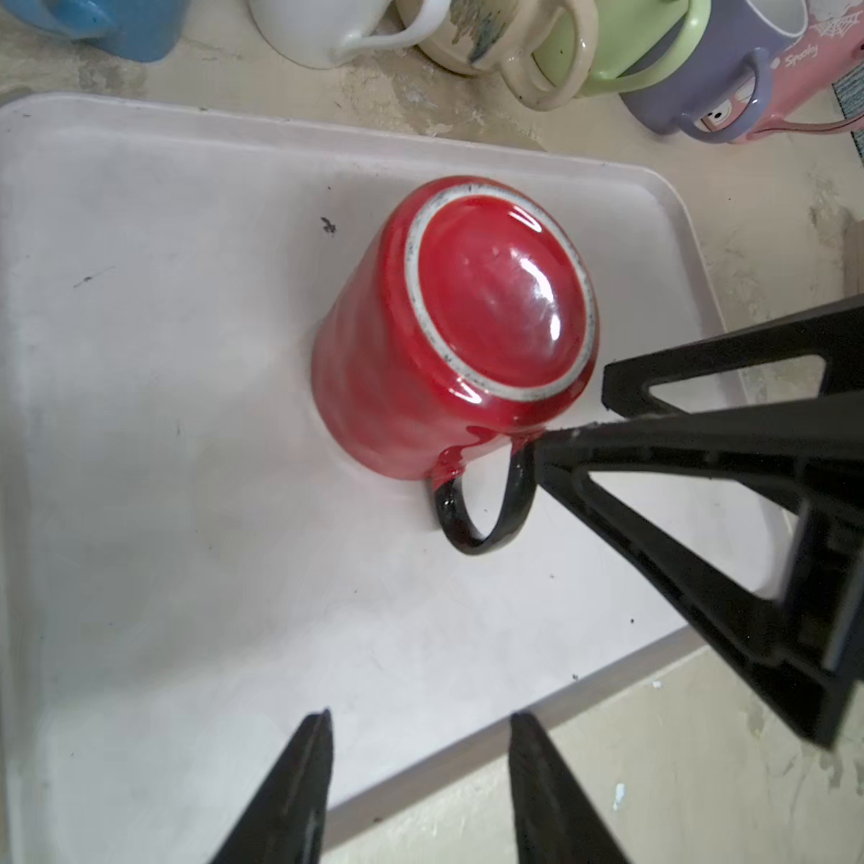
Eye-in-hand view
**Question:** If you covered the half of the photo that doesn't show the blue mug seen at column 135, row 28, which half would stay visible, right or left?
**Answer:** Left.

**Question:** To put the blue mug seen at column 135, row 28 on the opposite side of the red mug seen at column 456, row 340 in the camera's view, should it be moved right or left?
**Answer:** Right.

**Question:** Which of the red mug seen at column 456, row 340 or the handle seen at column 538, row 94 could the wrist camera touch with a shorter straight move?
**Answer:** The red mug.

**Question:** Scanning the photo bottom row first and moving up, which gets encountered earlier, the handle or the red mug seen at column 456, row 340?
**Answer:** The red mug.

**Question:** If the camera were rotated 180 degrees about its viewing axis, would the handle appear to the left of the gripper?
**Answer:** Yes.

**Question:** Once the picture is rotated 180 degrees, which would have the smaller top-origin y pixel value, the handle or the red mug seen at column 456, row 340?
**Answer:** The red mug.

